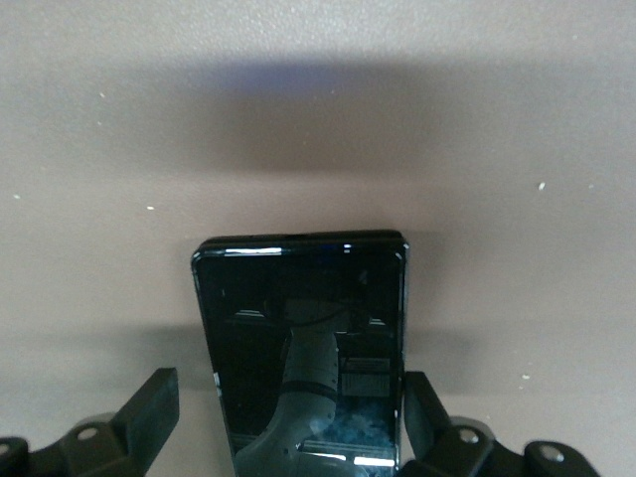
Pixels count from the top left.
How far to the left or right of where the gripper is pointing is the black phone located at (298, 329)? 0.3 centimeters to the right
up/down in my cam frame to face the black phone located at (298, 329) up
